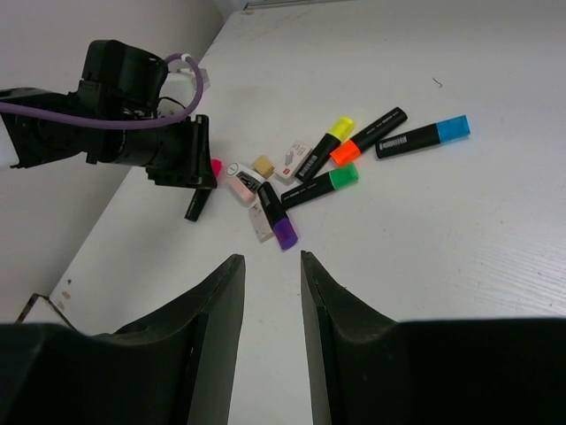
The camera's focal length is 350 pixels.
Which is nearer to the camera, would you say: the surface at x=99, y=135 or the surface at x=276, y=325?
surface at x=99, y=135

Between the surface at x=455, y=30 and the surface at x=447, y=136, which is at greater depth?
surface at x=455, y=30

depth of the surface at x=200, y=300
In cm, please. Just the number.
9.2

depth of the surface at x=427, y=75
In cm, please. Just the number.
45.4

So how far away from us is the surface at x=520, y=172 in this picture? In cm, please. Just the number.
35.2

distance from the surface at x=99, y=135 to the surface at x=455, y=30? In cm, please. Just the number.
46.1

